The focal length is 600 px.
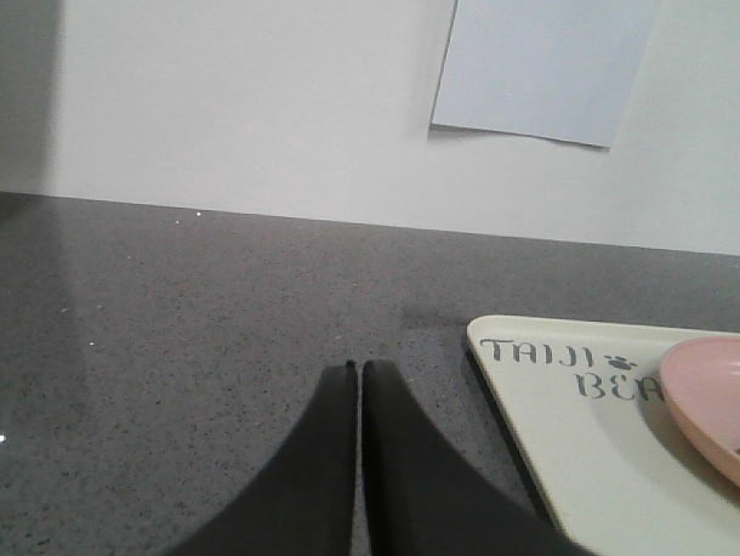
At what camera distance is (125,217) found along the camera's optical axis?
57.9 centimetres

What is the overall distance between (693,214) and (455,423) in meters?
0.519

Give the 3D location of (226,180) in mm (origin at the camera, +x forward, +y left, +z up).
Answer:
(636, 155, 105)

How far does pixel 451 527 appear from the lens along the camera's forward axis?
6.6 cm

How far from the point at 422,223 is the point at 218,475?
449 millimetres

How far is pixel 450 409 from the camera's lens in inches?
13.82

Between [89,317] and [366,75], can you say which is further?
[366,75]

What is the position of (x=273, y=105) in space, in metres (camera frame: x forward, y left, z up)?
(0.610, 0.100, 0.179)

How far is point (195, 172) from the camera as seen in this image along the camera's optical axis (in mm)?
629

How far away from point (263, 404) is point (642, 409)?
0.229m

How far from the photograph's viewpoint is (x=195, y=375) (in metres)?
0.347

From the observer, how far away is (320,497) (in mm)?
72

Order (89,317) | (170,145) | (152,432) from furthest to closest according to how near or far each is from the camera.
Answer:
(170,145) > (89,317) > (152,432)

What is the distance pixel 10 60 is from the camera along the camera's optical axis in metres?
0.564

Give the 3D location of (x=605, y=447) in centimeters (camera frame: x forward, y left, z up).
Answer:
(33.4, -12.8, -9.2)

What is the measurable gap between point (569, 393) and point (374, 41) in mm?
396

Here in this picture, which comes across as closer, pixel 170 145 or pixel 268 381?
pixel 268 381

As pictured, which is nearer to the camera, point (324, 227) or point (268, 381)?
point (268, 381)

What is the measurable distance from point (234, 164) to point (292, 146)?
0.065 m

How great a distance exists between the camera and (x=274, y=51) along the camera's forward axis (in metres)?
0.589

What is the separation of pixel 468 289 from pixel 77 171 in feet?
1.375

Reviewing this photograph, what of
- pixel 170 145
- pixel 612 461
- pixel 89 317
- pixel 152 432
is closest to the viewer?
pixel 152 432

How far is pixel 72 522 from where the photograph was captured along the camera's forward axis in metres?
0.242
